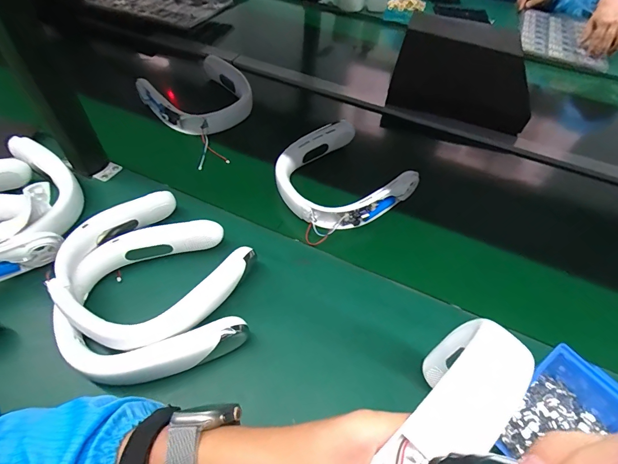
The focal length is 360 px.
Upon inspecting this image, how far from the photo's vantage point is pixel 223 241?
0.513 meters

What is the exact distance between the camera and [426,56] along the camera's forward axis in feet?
2.772

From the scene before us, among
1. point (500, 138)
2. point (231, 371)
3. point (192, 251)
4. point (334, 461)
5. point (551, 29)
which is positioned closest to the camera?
point (334, 461)

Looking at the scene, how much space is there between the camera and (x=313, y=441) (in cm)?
21.9

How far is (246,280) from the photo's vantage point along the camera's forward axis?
478mm

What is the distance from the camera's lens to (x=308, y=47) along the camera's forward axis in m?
1.218

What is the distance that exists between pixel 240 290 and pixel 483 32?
0.946m

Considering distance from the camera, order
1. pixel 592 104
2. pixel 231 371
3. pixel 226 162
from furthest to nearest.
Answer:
pixel 592 104, pixel 226 162, pixel 231 371

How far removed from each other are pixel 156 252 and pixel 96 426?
0.252 meters

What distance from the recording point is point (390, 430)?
0.218 m

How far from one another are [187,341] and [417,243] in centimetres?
36.5

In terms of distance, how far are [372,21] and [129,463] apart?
1250 millimetres

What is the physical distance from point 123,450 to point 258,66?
846 millimetres

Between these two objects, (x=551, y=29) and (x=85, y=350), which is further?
(x=551, y=29)

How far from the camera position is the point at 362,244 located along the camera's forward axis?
22.18 inches

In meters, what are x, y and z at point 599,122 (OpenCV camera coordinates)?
(1.212, -0.459, 1.491)

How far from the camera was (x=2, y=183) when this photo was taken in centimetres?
53.9

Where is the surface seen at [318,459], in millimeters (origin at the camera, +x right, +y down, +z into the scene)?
(6, 133, 209)

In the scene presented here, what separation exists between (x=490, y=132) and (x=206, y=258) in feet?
2.123

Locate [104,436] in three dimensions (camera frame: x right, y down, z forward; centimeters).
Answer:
(-14.7, 14.7, 25.7)

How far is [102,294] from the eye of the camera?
18.55 inches

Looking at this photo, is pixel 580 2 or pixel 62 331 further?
pixel 580 2

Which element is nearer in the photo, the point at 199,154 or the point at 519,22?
the point at 199,154
